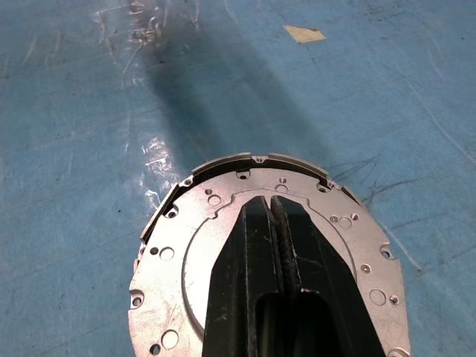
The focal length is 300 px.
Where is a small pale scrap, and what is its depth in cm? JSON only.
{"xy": [305, 33], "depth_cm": 23.9}
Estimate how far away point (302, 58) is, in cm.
22.2
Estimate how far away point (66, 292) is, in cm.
13.5
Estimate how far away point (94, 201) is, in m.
0.16
